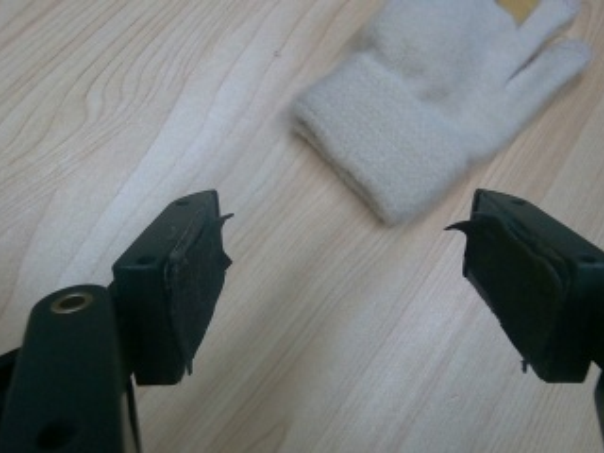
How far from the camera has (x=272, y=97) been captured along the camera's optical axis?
20.2cm

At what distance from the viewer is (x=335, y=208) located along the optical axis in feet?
0.615

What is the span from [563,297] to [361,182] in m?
0.122

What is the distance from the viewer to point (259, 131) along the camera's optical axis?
0.195 meters

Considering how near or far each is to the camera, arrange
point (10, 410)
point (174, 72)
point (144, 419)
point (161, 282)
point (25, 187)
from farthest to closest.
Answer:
1. point (174, 72)
2. point (25, 187)
3. point (144, 419)
4. point (161, 282)
5. point (10, 410)

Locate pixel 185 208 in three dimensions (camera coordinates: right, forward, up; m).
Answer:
(-0.027, 0.096, 0.004)

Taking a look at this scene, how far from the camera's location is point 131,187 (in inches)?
7.09

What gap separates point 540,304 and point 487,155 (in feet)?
0.490

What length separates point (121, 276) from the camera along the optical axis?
0.073m

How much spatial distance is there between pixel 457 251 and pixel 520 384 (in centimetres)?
6.2

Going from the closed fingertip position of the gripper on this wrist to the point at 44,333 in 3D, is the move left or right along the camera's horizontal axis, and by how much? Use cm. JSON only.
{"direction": "left", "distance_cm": 4.9}

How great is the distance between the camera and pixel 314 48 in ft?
0.703

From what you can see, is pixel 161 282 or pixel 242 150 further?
pixel 242 150

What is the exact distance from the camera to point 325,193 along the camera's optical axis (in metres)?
0.189

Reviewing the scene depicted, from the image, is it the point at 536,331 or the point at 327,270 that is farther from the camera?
the point at 327,270

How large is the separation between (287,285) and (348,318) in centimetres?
2.9

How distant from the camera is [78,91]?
19.2cm

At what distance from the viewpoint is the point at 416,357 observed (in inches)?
6.73

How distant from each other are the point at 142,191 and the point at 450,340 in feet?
0.486

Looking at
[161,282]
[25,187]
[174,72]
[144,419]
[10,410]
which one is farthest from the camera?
[174,72]

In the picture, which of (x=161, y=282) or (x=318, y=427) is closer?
(x=161, y=282)

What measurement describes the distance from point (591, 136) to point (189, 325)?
237mm

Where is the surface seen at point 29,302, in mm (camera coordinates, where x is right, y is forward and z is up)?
(-105, 161, -30)

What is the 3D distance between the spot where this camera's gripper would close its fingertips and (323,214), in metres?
0.079

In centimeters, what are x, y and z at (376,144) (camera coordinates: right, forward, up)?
(3.4, 18.7, 3.8)

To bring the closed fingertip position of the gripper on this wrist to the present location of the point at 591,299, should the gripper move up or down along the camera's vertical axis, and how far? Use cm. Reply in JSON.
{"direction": "down", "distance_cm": 1.7}

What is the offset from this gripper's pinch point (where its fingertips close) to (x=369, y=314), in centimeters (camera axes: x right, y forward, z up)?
(2.0, 6.7, -4.2)
